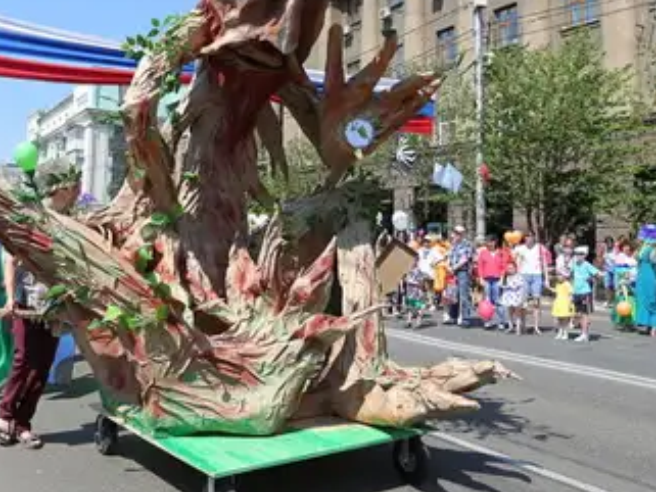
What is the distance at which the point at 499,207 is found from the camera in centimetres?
2535

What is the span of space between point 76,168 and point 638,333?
1191 cm

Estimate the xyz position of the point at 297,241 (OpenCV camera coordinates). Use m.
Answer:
(-0.23, -0.03, 5.55)

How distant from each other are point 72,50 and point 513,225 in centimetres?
2162

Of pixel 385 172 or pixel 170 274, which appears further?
pixel 385 172

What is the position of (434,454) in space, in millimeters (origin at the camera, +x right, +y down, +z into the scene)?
(752, 1501, 5683)

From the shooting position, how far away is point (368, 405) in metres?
4.81

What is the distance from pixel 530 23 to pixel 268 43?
25.3m

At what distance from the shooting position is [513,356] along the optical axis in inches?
427

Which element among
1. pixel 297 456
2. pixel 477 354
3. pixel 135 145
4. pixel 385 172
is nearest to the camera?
pixel 297 456

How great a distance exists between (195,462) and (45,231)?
5.55 feet

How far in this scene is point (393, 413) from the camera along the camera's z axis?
468cm

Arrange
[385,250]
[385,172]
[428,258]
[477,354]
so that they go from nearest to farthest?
[385,250]
[477,354]
[428,258]
[385,172]

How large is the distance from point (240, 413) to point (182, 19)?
2.73 m

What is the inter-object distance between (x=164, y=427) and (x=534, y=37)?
26.4m

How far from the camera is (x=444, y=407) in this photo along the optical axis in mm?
4612

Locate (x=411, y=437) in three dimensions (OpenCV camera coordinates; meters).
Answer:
(0.51, 1.20, 4.89)

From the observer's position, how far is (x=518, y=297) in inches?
554

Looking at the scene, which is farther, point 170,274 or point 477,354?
point 477,354

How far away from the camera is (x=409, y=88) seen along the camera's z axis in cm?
591

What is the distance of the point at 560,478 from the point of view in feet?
17.4

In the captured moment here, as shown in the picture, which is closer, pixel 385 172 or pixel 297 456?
pixel 297 456

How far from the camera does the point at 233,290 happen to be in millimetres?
5102
